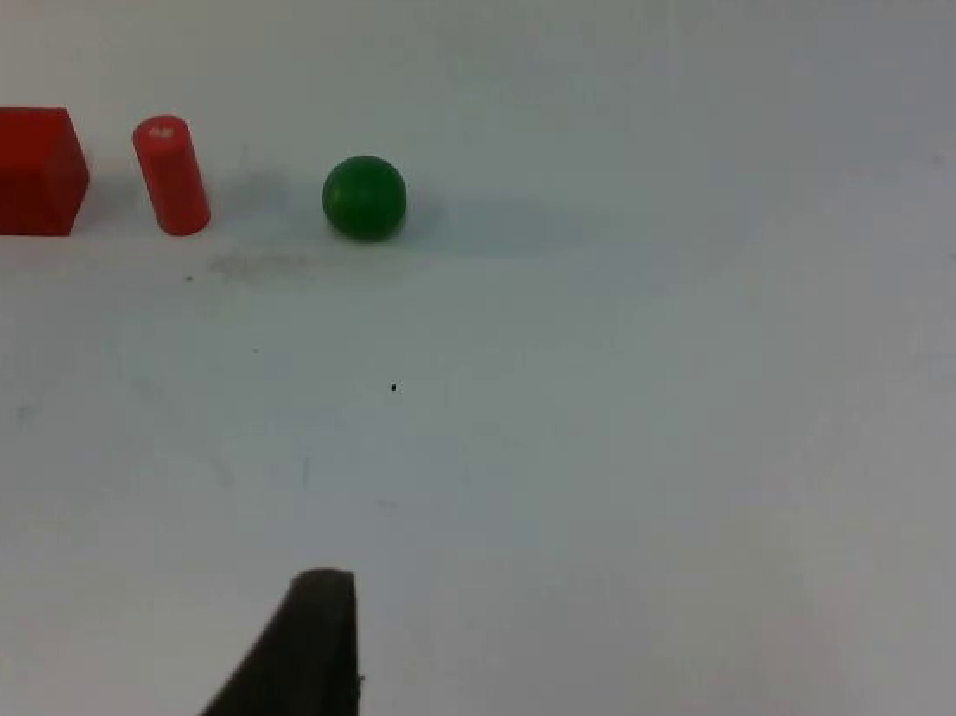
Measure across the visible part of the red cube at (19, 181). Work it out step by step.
Actual size: about 6.7 cm
Endpoints: (19, 108), (19, 234)
Size in the image = 234 - 108 = 126 px
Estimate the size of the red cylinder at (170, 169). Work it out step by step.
Actual size: about 6.4 cm
Endpoints: (155, 116), (189, 232)
Size in the image = sqrt((189 - 155)^2 + (232 - 116)^2) = 121 px
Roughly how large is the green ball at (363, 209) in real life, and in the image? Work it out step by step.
Actual size: about 4.3 cm
Endpoints: (363, 156), (363, 239)
Size in the image = 239 - 156 = 83 px
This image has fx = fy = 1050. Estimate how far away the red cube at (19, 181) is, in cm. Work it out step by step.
Distance from the camera = focal length * actual size / size in the image = 1050 * 6.7 / 126 = 55.8 cm
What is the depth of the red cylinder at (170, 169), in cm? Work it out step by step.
Distance from the camera = focal length * actual size / size in the image = 1050 * 6.4 / 121 = 55.5 cm
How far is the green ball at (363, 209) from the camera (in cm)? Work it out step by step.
Distance from the camera = focal length * actual size / size in the image = 1050 * 4.3 / 83 = 54.4 cm
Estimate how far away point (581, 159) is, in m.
0.598
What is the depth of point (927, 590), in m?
0.418
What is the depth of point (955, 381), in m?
0.484
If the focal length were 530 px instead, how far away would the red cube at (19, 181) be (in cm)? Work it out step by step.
Distance from the camera = focal length * actual size / size in the image = 530 * 6.7 / 126 = 28.2 cm
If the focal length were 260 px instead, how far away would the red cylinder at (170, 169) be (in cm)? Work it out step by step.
Distance from the camera = focal length * actual size / size in the image = 260 * 6.4 / 121 = 13.8 cm
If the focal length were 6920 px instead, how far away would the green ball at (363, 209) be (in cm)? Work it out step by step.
Distance from the camera = focal length * actual size / size in the image = 6920 * 4.3 / 83 = 358.5 cm
